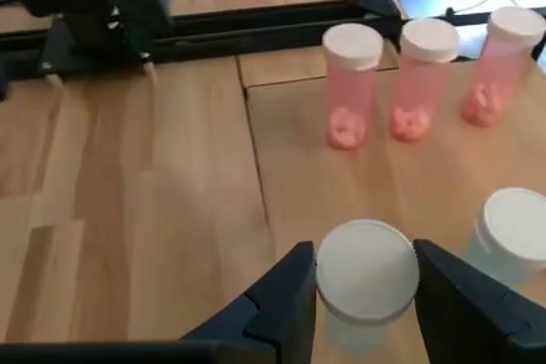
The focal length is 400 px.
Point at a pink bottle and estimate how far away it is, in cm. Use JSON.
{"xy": [430, 39], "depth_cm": 18.0}
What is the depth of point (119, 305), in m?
0.312
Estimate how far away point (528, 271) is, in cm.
12.3
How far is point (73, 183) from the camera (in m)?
0.381
